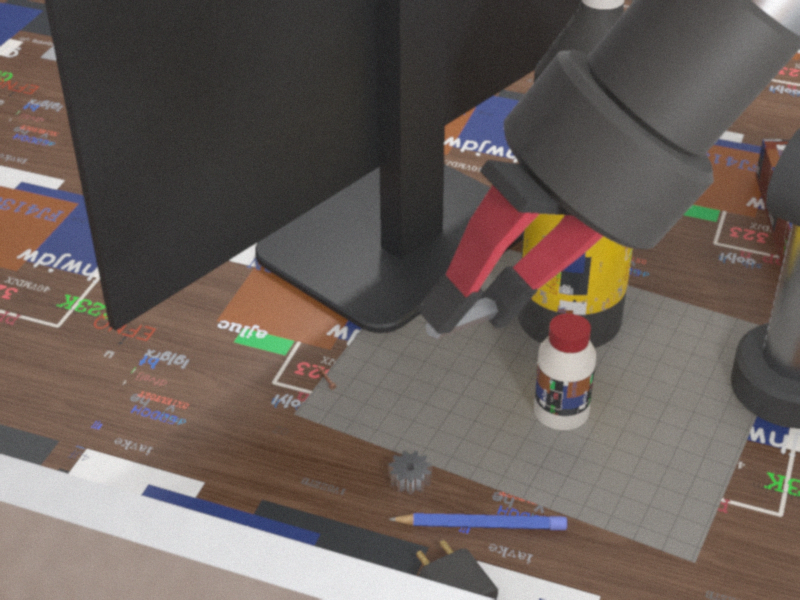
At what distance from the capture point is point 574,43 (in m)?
0.935

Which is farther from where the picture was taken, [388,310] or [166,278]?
[388,310]

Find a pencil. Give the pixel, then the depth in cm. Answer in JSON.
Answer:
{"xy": [484, 521], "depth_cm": 94.4}

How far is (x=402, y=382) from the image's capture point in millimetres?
1062

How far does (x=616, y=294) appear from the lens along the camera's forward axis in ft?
3.496

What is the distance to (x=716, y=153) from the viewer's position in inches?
51.33

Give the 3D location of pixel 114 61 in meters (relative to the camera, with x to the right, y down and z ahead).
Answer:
(-0.183, -0.153, 0.853)

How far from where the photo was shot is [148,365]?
1079 mm

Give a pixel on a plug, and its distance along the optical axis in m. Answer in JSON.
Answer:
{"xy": [458, 572], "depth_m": 0.898}

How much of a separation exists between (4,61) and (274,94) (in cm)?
58.1

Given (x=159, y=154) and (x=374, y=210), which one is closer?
(x=159, y=154)

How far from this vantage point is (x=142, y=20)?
85.5 cm

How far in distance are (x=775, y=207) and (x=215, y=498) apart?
1.481 ft

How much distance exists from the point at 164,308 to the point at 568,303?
1.125 ft

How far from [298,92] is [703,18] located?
21.99 inches

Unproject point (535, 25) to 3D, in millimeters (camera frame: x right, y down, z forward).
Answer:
(123, -249, 1208)

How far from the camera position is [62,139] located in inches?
52.31

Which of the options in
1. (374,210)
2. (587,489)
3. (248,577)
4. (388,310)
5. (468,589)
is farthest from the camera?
(374,210)

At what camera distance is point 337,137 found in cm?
106.3
